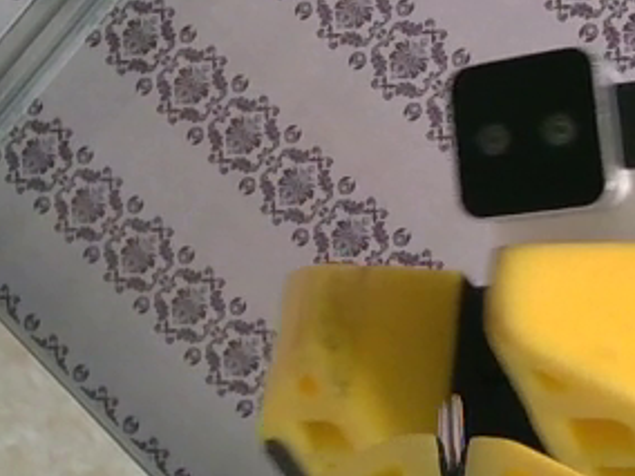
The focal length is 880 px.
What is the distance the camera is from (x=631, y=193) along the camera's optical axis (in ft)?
0.696

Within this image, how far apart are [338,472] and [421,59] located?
0.613 meters

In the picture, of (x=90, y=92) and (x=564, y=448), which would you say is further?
(x=90, y=92)

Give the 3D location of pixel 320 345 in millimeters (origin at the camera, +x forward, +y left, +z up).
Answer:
(150, -1, -18)

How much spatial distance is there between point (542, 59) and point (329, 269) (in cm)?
9.9

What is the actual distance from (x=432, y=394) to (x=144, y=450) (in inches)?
24.32

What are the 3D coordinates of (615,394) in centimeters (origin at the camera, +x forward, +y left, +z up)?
(12.6, -4.3, -2.3)

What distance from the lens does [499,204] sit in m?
0.223

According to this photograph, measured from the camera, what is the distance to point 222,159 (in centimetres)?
72.3

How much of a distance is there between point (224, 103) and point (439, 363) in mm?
562

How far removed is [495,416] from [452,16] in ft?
1.695

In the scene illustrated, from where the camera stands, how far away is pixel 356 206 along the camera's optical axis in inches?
27.35

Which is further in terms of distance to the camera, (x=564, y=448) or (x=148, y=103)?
(x=148, y=103)

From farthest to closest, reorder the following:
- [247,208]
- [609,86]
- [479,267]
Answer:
[247,208] > [479,267] > [609,86]

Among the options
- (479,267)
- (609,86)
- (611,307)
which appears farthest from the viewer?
(479,267)

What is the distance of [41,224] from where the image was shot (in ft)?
2.531

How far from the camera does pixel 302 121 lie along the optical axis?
27.63 inches

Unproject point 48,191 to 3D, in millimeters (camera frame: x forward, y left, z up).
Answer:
(767, 220, 41)

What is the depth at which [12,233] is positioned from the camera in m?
0.779

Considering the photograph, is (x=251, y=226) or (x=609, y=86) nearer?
(x=609, y=86)

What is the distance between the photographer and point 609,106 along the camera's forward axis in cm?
21.2

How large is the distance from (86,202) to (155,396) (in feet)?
0.555

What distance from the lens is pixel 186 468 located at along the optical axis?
75.0 cm
